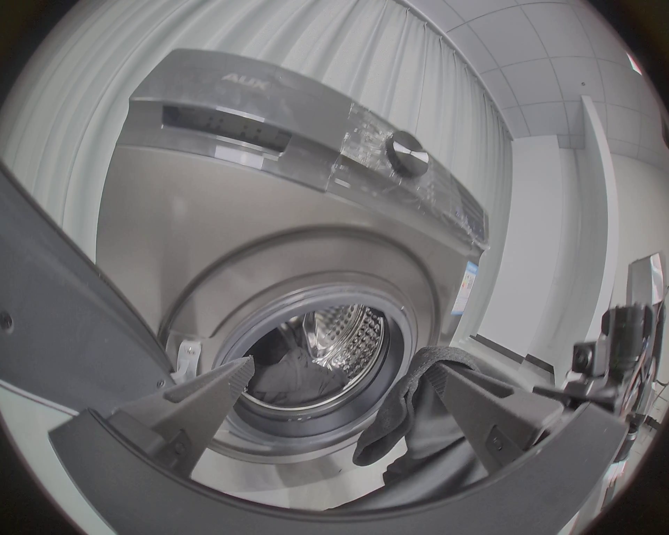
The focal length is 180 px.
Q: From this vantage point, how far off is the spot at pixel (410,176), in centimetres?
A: It's about 18.8 cm away.
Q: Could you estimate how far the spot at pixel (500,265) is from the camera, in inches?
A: Approximately 69.4 in.
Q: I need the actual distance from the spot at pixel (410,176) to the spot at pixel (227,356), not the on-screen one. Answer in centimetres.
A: Roughly 29.0 cm.
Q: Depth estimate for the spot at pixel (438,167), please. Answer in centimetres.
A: 23.0 cm.
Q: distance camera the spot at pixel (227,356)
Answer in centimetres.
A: I'd estimate 16.9 cm.
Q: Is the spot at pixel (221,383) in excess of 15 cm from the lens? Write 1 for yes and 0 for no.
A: 0
